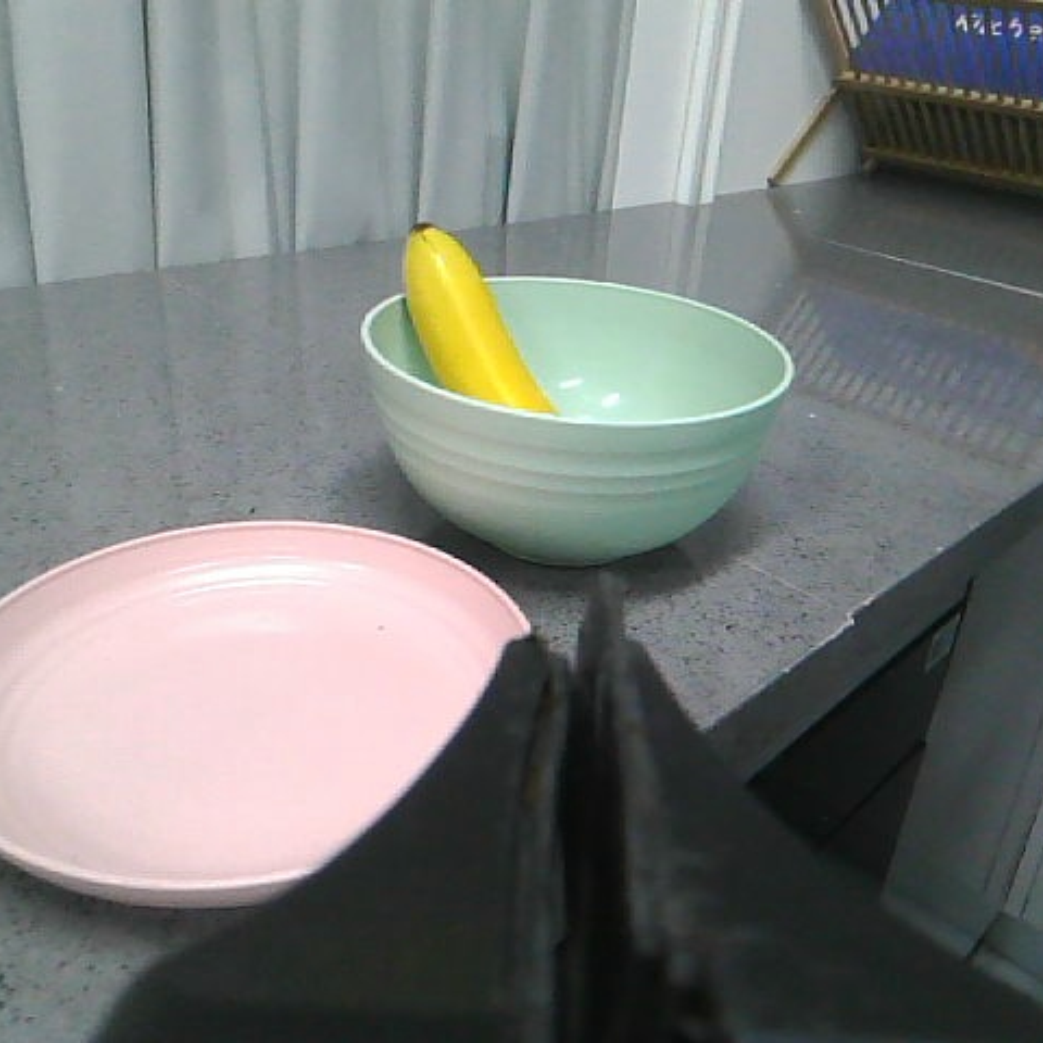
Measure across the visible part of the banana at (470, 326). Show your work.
True size ≈ 3.9 cm
Edge pixels: (427, 350), (498, 312)
Size in pixels = √((498 − 427)² + (350 − 312)²) = 81 px
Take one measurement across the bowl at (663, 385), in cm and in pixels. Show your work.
True size ≈ 16.3 cm
Edge pixels: (383, 421), (770, 421)
Size in pixels = 770 − 383 = 387 px
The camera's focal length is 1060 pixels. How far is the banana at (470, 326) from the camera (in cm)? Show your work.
Distance from the camera = focal length × true size / size in pixels = 1060 × 3.9 / 81 = 51.0 cm
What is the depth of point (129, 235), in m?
0.83
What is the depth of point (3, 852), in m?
0.28
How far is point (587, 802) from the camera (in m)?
0.11
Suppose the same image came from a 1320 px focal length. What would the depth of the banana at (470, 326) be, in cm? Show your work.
Distance from the camera = focal length × true size / size in pixels = 1320 × 3.9 / 81 = 63.6 cm
